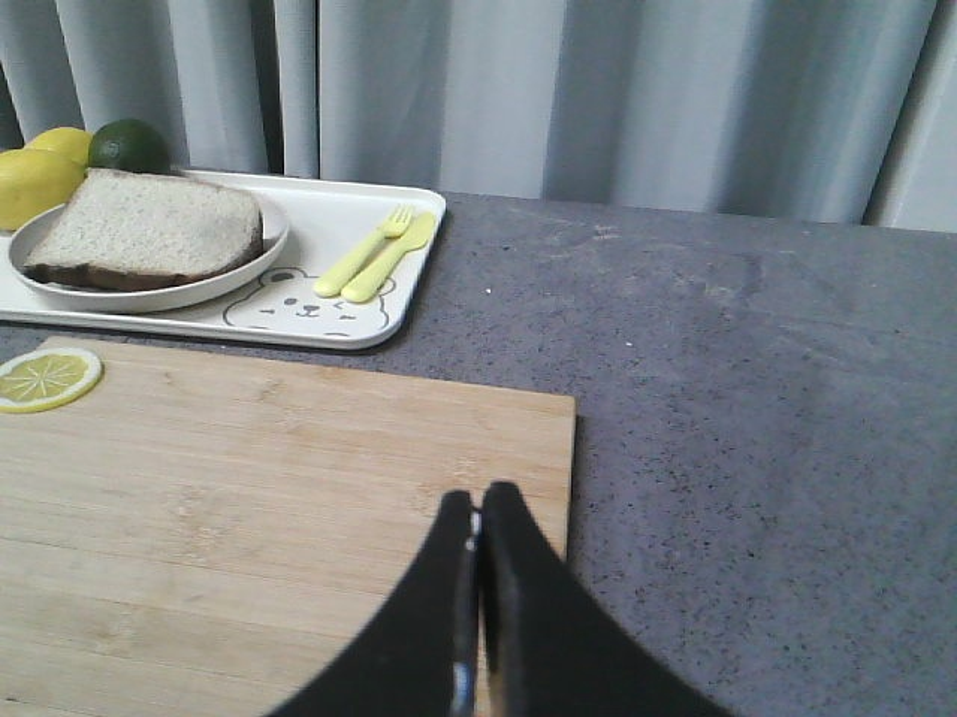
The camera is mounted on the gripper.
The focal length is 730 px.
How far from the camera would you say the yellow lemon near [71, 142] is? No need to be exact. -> 64 cm
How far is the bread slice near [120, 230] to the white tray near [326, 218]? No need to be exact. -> 18 cm
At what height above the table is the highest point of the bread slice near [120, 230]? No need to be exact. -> 7 cm
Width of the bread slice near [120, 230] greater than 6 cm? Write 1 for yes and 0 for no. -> 1
